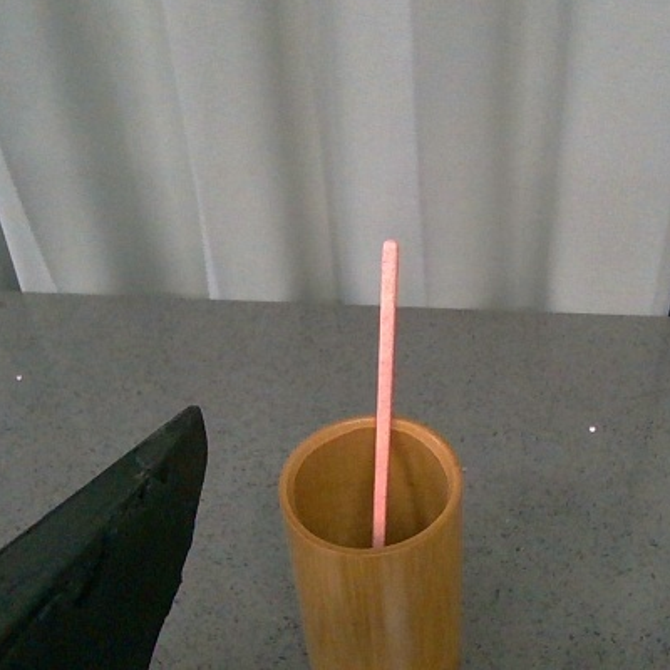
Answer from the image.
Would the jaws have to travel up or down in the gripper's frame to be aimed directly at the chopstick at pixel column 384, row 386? down
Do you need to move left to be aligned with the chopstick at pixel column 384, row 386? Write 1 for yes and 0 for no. 1
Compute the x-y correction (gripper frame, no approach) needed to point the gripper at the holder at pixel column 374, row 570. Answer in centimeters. 2.4 left / 16.2 down
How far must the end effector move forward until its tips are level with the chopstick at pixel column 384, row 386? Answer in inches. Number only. 6.7
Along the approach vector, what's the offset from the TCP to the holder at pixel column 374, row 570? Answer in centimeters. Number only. 9.3
